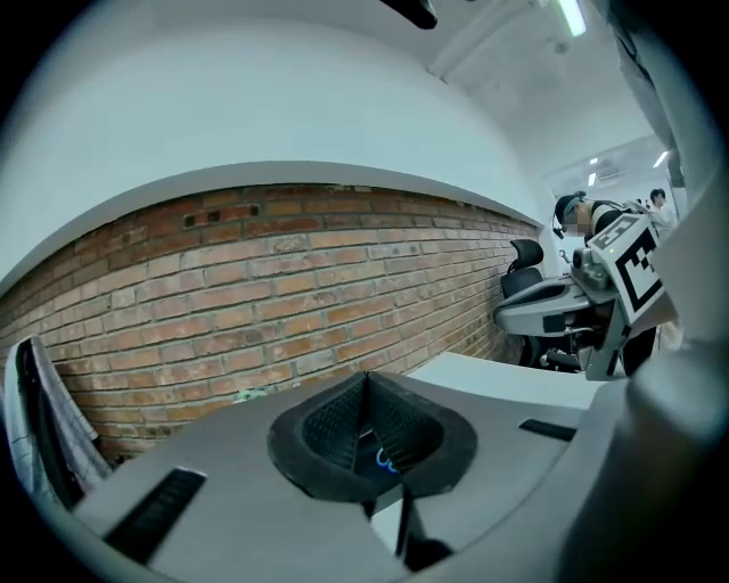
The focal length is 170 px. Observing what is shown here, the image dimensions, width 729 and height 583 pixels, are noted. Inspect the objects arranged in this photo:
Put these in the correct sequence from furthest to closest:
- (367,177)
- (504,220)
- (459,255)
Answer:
(504,220) → (459,255) → (367,177)

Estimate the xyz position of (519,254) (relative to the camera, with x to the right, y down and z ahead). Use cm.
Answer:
(96.0, -22.0, 82.8)

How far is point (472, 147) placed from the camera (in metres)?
0.769

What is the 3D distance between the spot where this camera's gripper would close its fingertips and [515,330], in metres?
0.169

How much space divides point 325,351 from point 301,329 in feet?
0.320

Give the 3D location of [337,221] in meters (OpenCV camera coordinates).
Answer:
(-0.084, -0.230, 0.546)

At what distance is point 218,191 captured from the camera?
394 millimetres

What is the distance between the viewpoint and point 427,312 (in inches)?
26.68

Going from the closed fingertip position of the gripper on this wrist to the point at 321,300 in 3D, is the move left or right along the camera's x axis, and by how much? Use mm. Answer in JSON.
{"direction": "left", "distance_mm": 131}

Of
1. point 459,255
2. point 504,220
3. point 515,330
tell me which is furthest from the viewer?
point 504,220

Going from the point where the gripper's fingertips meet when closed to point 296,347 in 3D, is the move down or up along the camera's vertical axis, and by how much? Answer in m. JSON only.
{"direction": "down", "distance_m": 0.112}

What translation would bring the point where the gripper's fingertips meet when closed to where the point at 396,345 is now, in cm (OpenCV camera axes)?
(11.5, 14.7, 49.1)

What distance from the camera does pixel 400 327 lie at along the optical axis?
613 mm

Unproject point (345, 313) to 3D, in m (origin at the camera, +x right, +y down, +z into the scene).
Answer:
(-0.054, 0.073, 0.532)

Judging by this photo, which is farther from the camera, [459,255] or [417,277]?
[459,255]

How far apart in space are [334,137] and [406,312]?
62.5 centimetres

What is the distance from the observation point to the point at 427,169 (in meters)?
0.549

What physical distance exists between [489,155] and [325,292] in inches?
57.82

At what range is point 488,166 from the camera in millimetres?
828

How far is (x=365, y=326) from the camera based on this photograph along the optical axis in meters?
0.554

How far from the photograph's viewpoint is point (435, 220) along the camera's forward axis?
753 mm

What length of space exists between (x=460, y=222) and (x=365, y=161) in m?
0.681

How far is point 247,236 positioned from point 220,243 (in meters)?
0.082

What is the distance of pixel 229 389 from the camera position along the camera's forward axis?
373 millimetres

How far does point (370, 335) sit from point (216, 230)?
0.575 meters

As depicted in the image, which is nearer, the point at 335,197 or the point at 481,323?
the point at 335,197
